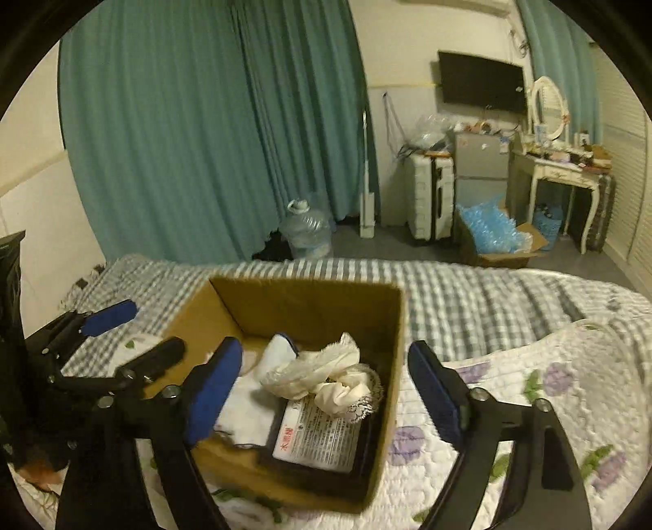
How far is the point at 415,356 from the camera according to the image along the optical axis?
4.09 inches

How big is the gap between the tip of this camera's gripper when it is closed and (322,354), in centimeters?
5.0

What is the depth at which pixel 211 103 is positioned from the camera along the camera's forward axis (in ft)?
3.941

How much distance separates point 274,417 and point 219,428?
0.054 meters

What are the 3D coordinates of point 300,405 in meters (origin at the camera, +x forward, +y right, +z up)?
(0.195, -0.021, -0.113)

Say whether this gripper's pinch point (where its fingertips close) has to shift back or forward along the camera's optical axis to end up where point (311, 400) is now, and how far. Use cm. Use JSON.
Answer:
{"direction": "forward", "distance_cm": 6.7}

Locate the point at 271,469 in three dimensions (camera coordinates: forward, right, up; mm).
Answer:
(191, -54, -195)

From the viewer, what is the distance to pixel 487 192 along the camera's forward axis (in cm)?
134.0

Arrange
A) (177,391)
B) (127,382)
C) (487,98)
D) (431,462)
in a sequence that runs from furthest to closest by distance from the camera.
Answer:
1. (487,98)
2. (431,462)
3. (127,382)
4. (177,391)

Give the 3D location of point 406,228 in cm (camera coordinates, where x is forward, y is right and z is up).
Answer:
(194.9, 65.4, 37.2)

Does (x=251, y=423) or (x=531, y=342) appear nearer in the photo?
(x=251, y=423)

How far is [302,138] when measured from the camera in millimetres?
1831

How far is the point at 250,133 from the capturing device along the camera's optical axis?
1670 millimetres

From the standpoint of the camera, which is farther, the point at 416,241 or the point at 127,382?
the point at 416,241

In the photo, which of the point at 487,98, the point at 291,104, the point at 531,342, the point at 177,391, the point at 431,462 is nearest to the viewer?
the point at 177,391

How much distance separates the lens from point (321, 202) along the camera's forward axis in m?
2.092

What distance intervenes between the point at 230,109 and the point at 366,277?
5.547ft

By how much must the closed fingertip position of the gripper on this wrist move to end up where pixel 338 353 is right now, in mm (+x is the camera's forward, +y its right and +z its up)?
(46, 8, -20)

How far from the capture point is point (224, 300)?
11.44 inches

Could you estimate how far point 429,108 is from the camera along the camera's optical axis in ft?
4.697

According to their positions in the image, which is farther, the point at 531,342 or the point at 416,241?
the point at 416,241

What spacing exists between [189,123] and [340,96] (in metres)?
1.138

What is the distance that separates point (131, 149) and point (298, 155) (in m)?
1.386

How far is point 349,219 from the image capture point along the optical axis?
2164 mm

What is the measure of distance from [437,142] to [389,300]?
1.523 metres

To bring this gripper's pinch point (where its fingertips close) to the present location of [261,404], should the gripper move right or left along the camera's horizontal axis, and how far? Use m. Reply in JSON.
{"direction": "left", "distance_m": 0.061}

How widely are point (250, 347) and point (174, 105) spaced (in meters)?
1.358
